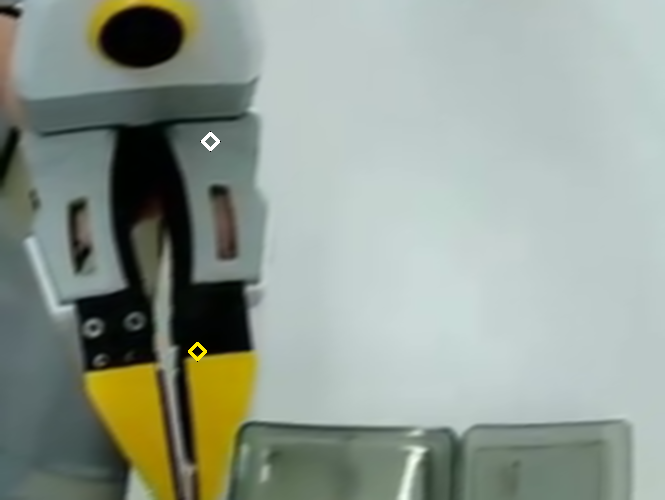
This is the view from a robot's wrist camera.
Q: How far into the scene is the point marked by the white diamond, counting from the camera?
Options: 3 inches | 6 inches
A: 6 inches
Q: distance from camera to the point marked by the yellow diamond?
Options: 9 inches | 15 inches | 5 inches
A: 5 inches
